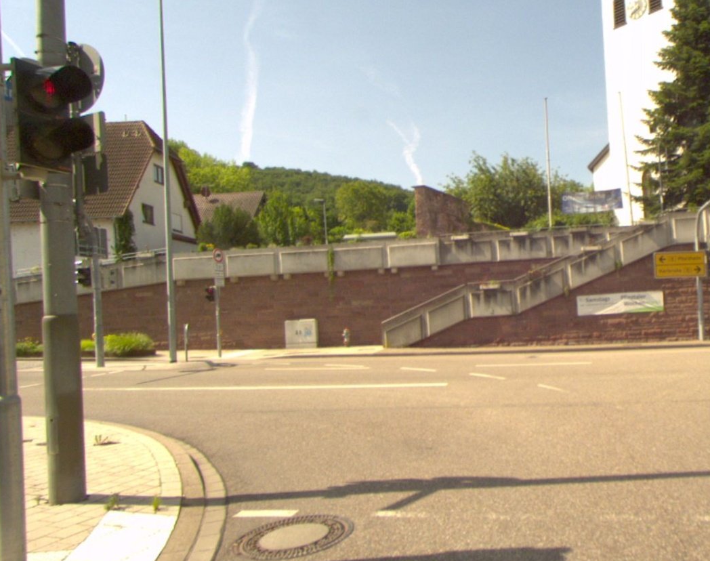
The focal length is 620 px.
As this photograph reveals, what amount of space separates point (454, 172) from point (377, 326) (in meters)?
24.9

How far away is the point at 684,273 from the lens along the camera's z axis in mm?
21757

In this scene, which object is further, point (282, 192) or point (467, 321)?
point (282, 192)

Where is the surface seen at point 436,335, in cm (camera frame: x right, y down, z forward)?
(350, 228, 2557)

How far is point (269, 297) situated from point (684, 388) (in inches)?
908

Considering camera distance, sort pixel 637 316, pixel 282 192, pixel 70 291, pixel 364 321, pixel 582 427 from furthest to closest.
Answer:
pixel 282 192, pixel 70 291, pixel 364 321, pixel 637 316, pixel 582 427

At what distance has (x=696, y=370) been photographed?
496 inches

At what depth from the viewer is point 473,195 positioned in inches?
1807

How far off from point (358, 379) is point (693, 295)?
14.5m

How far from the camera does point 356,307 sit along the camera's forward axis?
97.8ft

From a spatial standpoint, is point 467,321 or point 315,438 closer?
point 315,438

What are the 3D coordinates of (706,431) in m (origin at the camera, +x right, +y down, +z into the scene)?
(4.33, 1.88, 6.78)

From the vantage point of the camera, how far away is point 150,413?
12.3 m

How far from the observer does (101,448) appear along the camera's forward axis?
343 inches

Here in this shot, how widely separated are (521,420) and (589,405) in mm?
1427

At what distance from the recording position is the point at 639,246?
22564mm

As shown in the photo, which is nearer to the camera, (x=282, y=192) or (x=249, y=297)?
(x=249, y=297)

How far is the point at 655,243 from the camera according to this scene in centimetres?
2250

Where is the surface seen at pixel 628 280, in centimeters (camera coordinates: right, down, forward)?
(1104, -3, 2322)

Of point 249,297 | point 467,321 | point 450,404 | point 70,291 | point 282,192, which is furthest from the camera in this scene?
point 282,192

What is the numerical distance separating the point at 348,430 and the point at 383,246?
20.9m

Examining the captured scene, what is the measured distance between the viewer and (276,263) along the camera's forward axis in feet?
100

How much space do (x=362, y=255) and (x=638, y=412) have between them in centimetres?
2154
